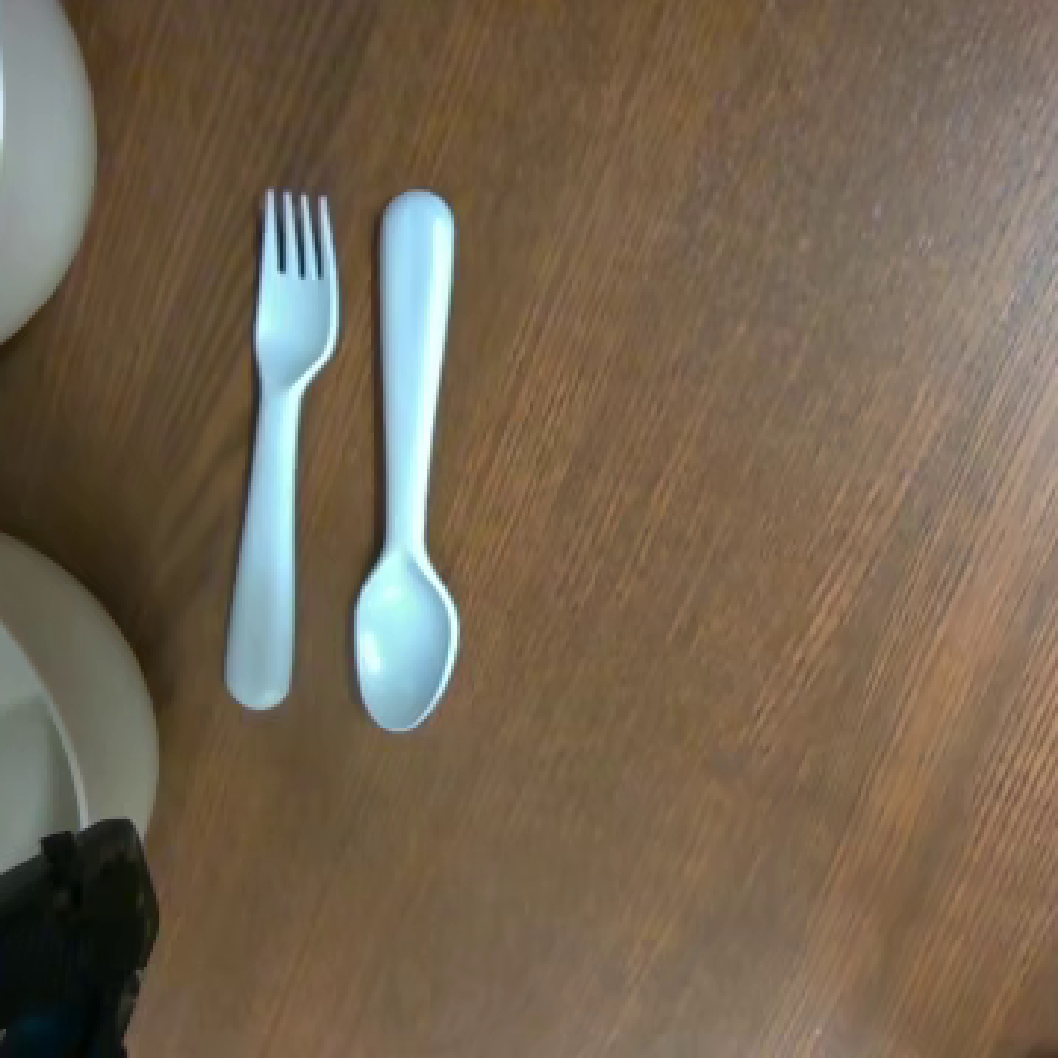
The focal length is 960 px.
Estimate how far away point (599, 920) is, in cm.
31.2
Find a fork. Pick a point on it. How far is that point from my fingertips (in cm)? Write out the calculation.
Where the fingertips would meet: at (608, 875), depth ≈ 9.5 cm
Fork: at (296, 331), depth ≈ 28.9 cm
Forward = object depth - fingertip depth = 28.9 - 9.5 = 19.4 cm
Right of the fingertips ≈ -9.5 cm
Down from the fingertips ≈ -9.3 cm
Distance = √(forward² + right² + down²) = √(19.4² + (-9.5)² + (-9.3)²) = 23.5 cm
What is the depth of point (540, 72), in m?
0.27
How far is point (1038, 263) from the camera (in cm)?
26.3
